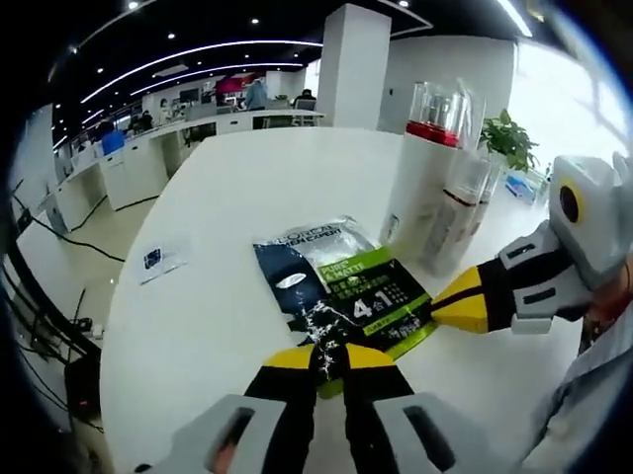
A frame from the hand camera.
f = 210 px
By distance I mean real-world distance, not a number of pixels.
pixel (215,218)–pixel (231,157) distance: 27.5 cm.
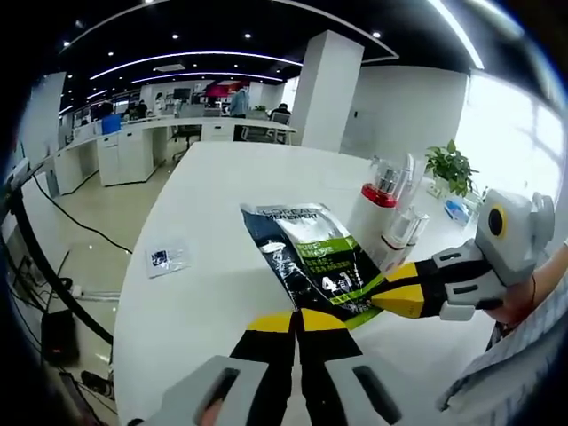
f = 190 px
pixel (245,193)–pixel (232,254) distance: 18.6 cm.
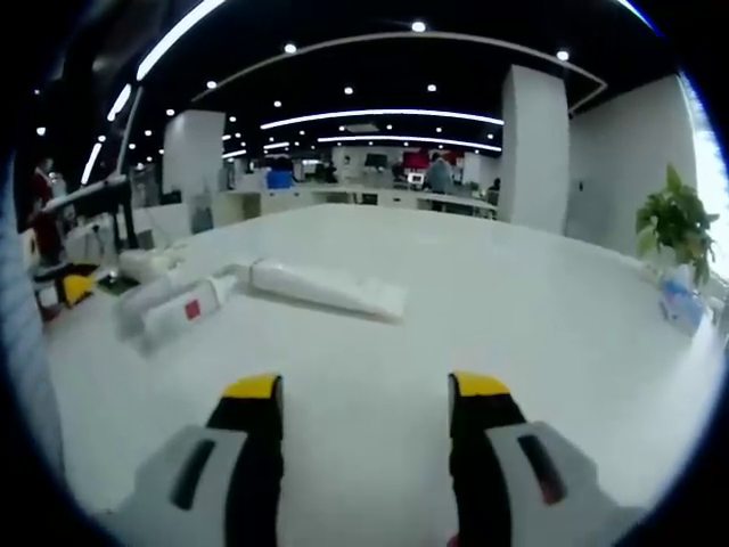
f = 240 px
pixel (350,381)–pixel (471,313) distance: 14.3 cm.
